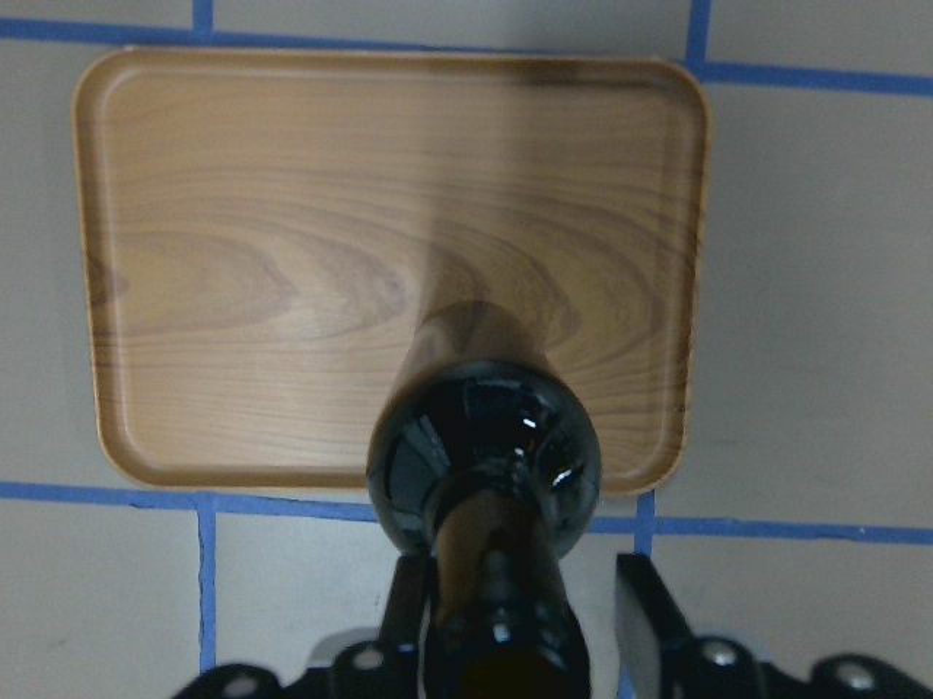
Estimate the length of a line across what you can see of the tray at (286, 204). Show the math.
Physical size ≈ 31.3 cm
Opposite edges: (86, 266), (694, 276)
Size in the image = sqrt((694 - 86)^2 + (276 - 266)^2) = 608 px
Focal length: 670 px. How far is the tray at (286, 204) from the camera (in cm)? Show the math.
Distance = focal length * physical size / size in the image = 670 * 31.3 / 608 = 34.5 cm
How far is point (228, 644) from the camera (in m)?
0.388
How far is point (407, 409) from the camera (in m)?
0.187
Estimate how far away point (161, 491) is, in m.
0.371
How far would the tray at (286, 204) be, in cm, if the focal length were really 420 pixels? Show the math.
Distance = focal length * physical size / size in the image = 420 * 31.3 / 608 = 21.6 cm
